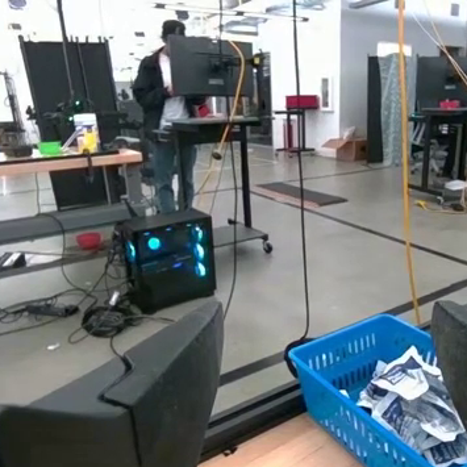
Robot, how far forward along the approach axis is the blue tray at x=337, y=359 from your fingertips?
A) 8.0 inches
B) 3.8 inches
A
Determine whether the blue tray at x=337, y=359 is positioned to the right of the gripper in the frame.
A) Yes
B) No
A
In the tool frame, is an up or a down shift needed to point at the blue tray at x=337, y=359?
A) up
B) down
B
